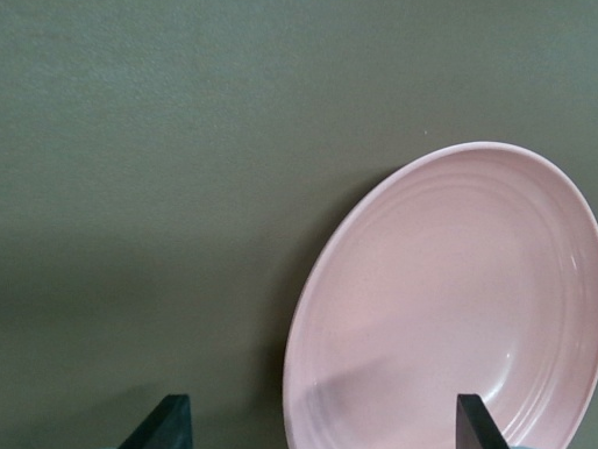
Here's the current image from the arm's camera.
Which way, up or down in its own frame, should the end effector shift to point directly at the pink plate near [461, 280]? up
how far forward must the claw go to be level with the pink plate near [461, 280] about 75 millimetres
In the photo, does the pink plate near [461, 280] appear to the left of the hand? no
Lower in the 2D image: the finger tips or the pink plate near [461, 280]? the finger tips
